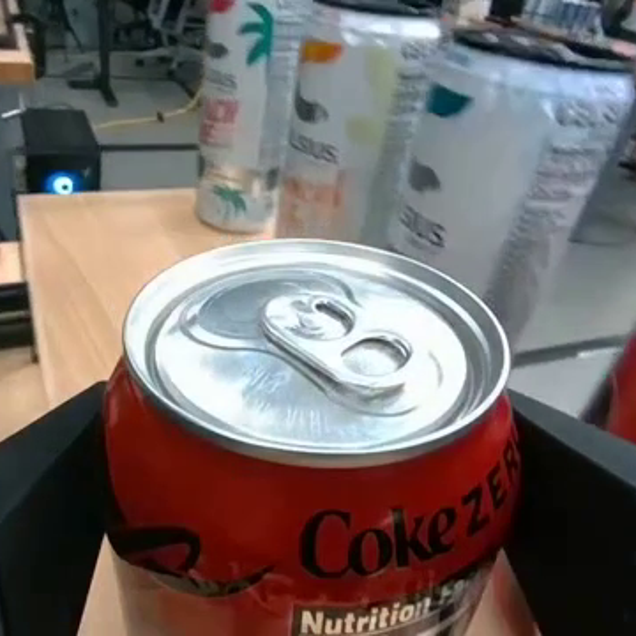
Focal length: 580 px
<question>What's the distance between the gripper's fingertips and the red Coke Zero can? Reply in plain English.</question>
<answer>From the fingertips, the distance to the red Coke Zero can comes to 4.4 cm.</answer>
